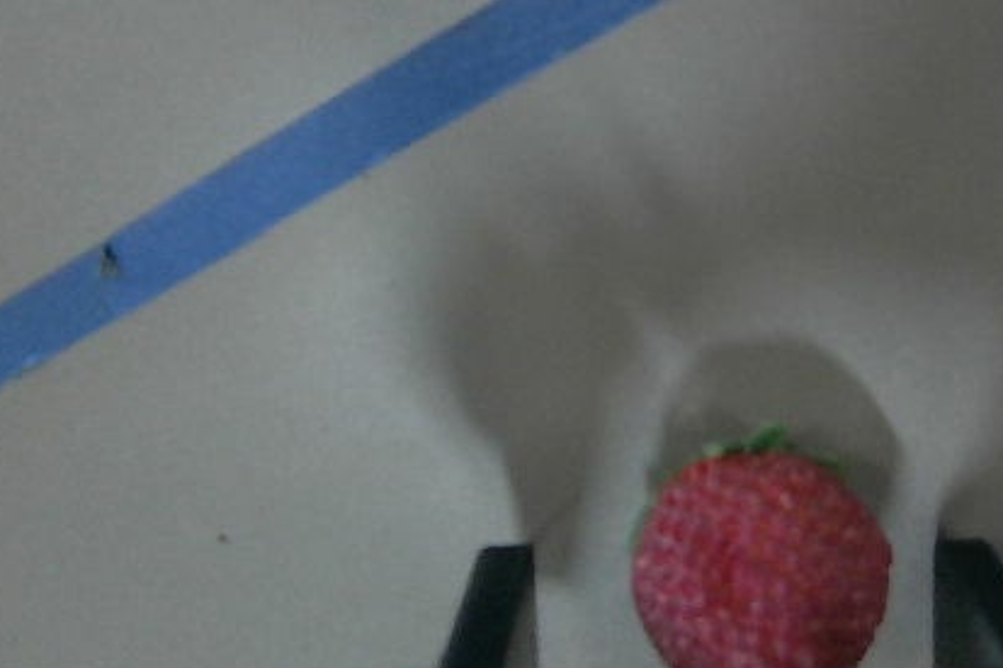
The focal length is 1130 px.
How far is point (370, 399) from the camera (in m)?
0.154
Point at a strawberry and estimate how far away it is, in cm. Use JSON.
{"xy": [758, 559], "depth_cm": 13.9}
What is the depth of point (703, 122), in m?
0.138
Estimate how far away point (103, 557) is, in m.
0.167
